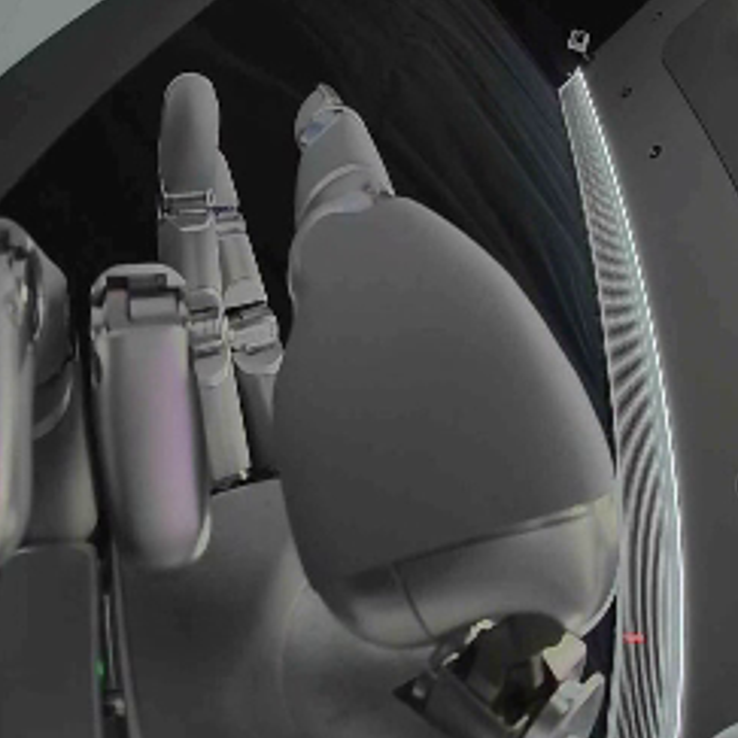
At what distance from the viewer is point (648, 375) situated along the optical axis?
4.916 ft

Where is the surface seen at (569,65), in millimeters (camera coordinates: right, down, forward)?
(1410, -1530, 2255)

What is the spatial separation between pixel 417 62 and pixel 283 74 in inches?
22.75

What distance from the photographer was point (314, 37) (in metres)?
0.811

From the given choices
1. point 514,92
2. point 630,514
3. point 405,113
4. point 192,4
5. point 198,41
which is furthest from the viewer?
point 514,92

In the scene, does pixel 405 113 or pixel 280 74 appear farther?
pixel 405 113

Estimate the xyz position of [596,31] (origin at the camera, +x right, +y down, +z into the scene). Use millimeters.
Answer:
(1529, -1595, 2018)

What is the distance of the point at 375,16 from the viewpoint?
101.3 cm

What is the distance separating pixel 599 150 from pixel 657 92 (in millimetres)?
422

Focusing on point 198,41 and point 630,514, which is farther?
point 630,514

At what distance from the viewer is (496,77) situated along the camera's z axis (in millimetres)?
1585

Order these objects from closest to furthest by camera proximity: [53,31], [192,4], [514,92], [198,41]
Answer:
[53,31]
[192,4]
[198,41]
[514,92]

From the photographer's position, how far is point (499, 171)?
1320 millimetres

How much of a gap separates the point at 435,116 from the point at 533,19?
5.529ft

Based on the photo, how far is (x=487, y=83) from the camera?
1485 mm

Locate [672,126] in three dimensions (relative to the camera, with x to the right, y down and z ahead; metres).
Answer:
(1.534, -0.833, 1.569)

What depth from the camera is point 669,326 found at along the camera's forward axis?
1.463m

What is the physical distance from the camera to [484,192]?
1199 millimetres

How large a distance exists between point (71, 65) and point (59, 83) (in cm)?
1.4

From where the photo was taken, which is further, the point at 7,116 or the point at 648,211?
the point at 648,211

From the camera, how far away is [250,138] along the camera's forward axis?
2.153 feet

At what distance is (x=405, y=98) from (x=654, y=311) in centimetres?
131.0

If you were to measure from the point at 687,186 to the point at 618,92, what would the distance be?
2.546 feet
